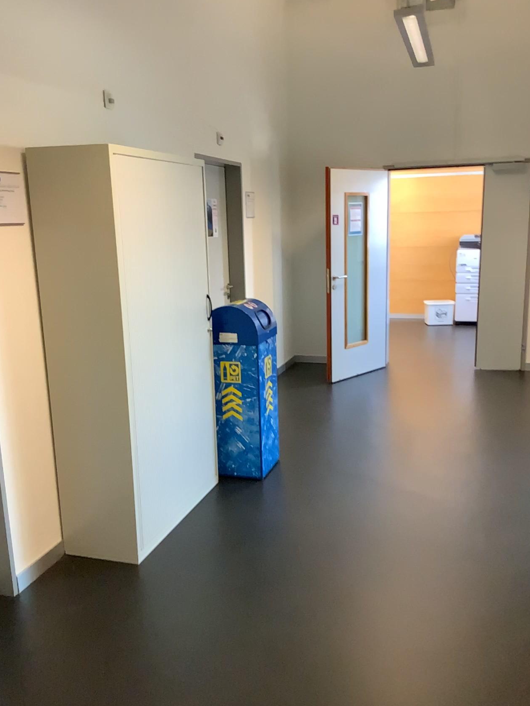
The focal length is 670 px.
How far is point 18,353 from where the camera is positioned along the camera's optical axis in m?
2.89

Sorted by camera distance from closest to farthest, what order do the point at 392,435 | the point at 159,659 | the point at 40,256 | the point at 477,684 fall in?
the point at 477,684 → the point at 159,659 → the point at 40,256 → the point at 392,435

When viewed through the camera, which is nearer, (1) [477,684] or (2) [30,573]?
(1) [477,684]

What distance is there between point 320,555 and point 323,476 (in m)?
1.00

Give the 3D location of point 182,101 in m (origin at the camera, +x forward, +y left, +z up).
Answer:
(4.55, 0.56, 1.70)

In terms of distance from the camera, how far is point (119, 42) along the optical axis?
3.64 m

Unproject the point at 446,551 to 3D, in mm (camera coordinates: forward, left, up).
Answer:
(3148, -858, -942)

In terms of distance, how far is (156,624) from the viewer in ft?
8.77

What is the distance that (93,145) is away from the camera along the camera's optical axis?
2.91 metres

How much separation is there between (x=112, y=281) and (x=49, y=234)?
359 mm

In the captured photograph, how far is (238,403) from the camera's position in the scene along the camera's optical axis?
3.97 meters

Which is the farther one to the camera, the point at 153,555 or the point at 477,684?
the point at 153,555

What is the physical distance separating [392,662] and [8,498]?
5.57 feet

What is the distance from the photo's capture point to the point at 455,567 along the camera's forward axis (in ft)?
9.85

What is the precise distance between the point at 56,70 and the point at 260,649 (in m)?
2.64

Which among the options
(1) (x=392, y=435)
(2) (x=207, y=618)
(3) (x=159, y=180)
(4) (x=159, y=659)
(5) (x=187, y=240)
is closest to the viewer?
(4) (x=159, y=659)

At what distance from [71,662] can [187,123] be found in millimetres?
3500

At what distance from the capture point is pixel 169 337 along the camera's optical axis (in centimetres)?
341

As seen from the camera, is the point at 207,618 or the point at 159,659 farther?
the point at 207,618

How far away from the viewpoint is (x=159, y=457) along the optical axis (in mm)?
3346

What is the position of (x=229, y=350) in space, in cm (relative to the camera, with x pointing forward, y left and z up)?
(396, 21, 1)

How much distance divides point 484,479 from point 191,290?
2.05 meters

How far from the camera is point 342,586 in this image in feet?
9.48
